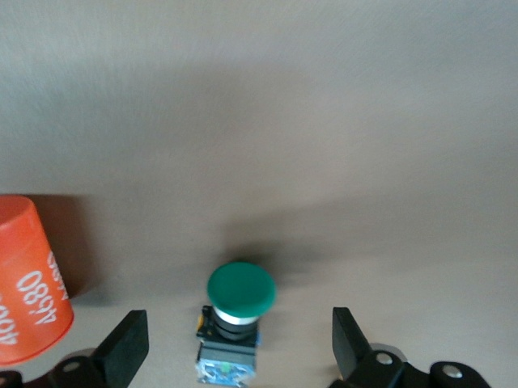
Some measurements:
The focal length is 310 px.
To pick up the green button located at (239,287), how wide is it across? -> About 38 millimetres
